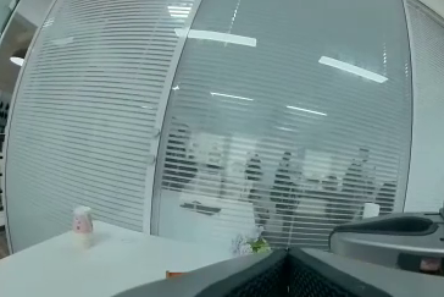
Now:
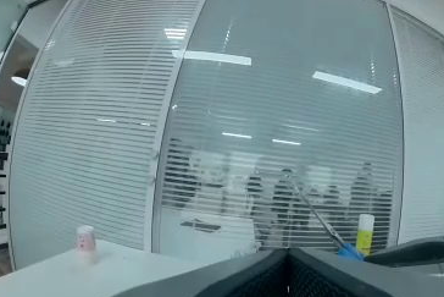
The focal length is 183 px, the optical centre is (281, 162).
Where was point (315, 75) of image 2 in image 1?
[322, 60]
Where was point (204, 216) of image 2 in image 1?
[204, 199]
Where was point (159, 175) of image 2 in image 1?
[159, 155]
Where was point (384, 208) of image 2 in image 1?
[388, 198]
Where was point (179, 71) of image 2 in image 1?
[183, 51]
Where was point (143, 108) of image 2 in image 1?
[144, 89]
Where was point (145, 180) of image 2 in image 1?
[146, 159]
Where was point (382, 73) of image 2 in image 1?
[393, 63]
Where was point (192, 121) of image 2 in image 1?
[194, 101]
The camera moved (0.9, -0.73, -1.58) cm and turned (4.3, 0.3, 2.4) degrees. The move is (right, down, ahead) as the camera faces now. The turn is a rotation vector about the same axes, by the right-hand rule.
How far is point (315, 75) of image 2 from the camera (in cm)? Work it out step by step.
Match in image 1: (322, 60)
Lens distortion: too large to triangulate
Depth ~ 77.7 cm
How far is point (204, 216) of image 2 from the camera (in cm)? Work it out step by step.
Match in image 1: (204, 199)
Lens distortion: too large to triangulate
Depth ~ 64.5 cm
